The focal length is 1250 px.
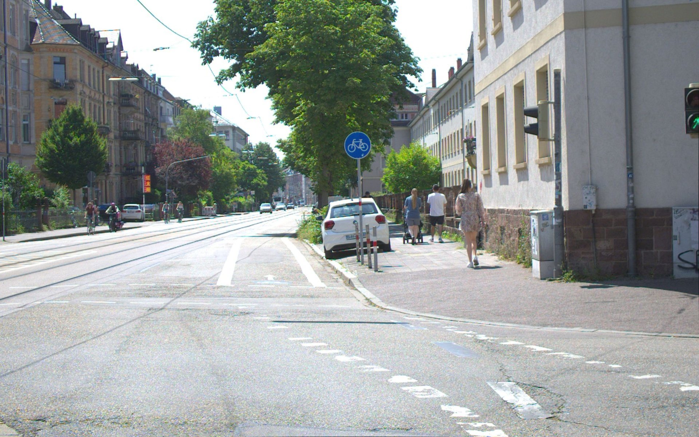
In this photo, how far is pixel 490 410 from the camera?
29.7ft

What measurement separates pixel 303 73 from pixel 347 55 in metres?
1.83

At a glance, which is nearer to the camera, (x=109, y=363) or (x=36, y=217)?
(x=109, y=363)

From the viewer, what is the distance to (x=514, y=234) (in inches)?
1000

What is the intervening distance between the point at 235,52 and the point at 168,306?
132 feet

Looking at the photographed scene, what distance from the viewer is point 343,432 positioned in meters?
8.17

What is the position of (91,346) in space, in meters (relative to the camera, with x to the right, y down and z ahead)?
(-2.61, 1.34, 12.74)

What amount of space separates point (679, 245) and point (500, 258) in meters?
7.65

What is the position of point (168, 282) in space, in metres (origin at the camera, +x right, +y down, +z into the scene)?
(-3.25, 1.24, 22.61)

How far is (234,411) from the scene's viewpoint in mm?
8872

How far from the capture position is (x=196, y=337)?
534 inches

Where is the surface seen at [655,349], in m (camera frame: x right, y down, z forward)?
(3.11, 1.35, 12.62)

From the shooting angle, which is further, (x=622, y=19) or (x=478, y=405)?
(x=622, y=19)

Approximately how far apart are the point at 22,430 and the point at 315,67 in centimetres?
4052

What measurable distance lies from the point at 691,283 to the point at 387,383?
30.2 feet

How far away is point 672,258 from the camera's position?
1884 cm

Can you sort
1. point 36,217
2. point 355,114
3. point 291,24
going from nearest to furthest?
point 355,114, point 291,24, point 36,217

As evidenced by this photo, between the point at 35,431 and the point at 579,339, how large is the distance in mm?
7267

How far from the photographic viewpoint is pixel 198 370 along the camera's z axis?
10.8 metres

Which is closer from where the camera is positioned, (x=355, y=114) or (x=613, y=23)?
(x=613, y=23)

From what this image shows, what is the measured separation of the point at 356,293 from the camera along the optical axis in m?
21.0

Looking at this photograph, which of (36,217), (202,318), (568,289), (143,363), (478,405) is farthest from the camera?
(36,217)

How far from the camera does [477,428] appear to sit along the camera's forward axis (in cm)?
832
